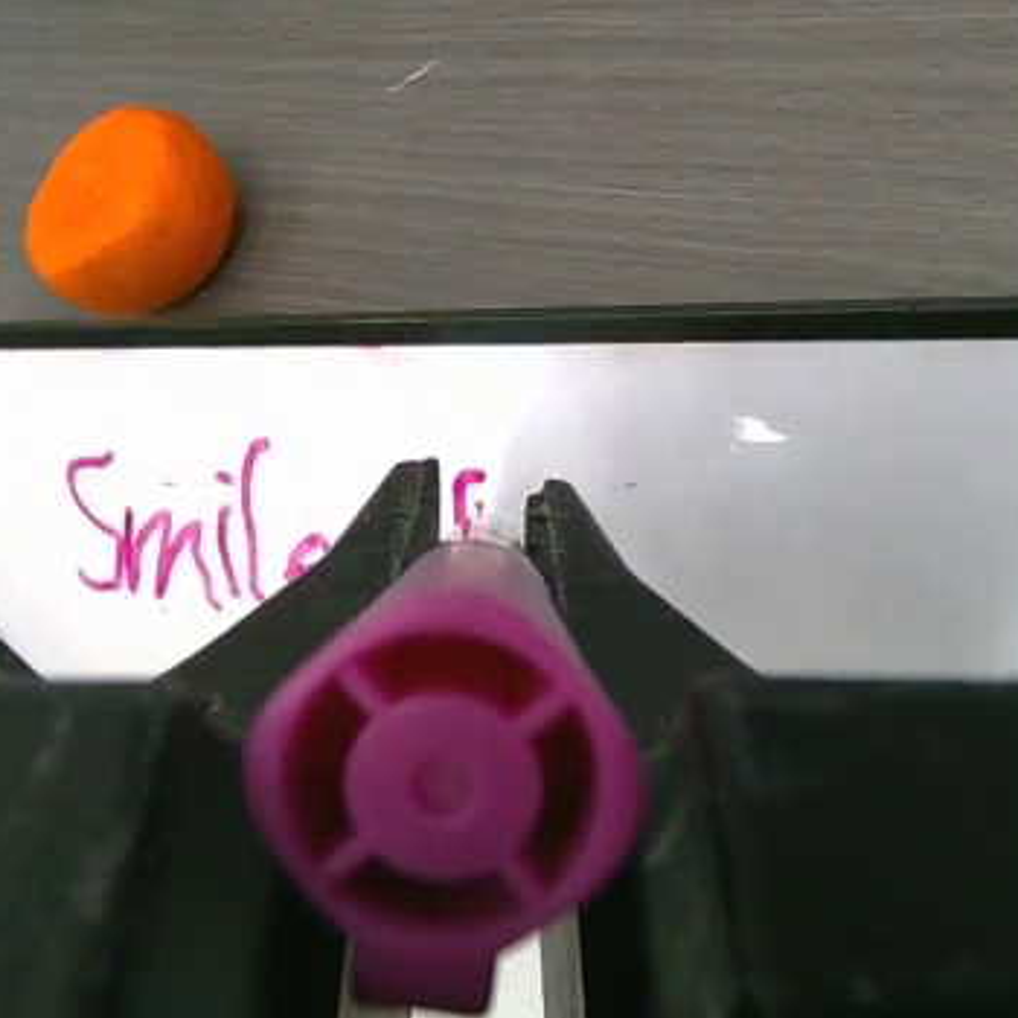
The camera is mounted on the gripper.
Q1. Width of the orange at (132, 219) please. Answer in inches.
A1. 3.1 inches

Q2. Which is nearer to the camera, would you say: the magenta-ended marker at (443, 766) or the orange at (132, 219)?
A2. The magenta-ended marker

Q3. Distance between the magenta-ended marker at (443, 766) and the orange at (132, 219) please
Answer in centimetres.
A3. 39.4 centimetres

